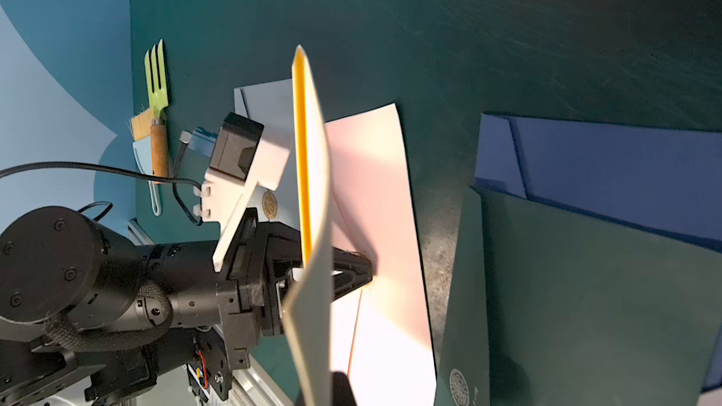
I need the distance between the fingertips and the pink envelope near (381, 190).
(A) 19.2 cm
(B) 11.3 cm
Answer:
(A) 19.2 cm
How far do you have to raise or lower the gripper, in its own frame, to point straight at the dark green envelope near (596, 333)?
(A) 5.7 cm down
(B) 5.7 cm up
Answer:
(A) 5.7 cm down
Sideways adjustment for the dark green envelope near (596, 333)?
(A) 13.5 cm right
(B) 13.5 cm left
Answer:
(A) 13.5 cm right
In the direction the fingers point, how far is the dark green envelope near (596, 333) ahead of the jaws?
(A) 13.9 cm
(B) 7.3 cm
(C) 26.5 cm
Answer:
(B) 7.3 cm
